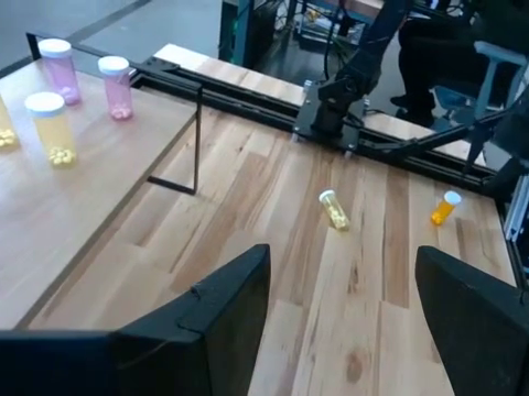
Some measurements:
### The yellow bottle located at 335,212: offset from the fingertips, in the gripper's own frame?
Move the gripper 1 inch to the right, 6 inches down and 17 inches forward.

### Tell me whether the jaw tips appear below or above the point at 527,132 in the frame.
In the frame, the jaw tips are below the point at 527,132.

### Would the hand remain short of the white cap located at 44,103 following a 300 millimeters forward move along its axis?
No.

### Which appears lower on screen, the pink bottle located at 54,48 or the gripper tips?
In the image, the gripper tips appear lower than the pink bottle located at 54,48.

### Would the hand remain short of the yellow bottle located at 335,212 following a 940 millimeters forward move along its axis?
No.

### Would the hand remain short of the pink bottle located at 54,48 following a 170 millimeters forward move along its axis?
Yes.

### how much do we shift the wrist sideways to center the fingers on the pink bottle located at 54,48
Should be 10 inches to the left.

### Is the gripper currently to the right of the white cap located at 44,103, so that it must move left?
Yes.

